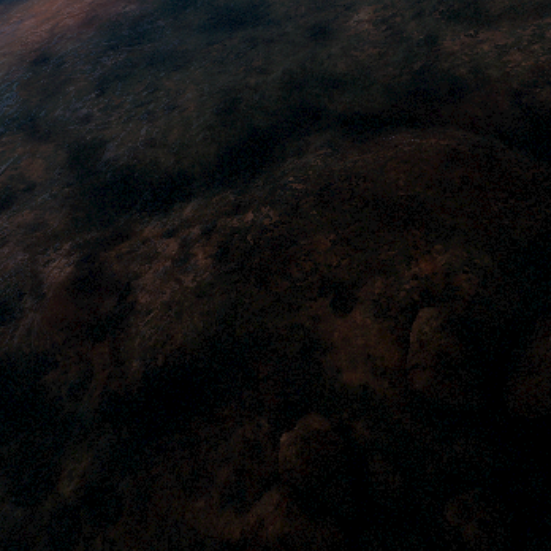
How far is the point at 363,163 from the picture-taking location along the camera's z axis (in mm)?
3265

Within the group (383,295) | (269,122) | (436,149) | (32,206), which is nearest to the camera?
(383,295)

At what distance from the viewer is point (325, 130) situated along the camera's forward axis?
3873 millimetres

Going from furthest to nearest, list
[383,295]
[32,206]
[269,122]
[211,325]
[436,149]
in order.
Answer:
[32,206] > [269,122] > [436,149] > [211,325] > [383,295]

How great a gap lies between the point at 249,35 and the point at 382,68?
215cm

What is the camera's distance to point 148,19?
24.3 ft

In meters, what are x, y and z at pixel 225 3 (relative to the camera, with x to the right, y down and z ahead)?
(-0.71, -3.87, 6.67)

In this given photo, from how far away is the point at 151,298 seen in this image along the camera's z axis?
119 inches

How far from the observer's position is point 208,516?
2.18 m

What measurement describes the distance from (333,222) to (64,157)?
325 cm

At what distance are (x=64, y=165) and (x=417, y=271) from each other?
373 centimetres

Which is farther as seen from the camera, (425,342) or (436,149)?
(436,149)

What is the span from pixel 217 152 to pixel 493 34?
2.57 metres

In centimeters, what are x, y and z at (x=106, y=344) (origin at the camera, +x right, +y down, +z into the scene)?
(-94, 35, 299)

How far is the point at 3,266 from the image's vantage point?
3911 mm

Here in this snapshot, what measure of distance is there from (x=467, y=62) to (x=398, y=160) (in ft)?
4.79

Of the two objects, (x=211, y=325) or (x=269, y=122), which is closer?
(x=211, y=325)

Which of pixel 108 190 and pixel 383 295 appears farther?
pixel 108 190

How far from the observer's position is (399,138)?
343 cm

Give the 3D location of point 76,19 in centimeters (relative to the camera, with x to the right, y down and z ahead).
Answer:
(-353, -454, 841)

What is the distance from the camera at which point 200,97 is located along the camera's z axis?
4812 millimetres

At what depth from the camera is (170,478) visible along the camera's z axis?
2.34 m

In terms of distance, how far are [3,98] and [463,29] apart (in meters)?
5.76
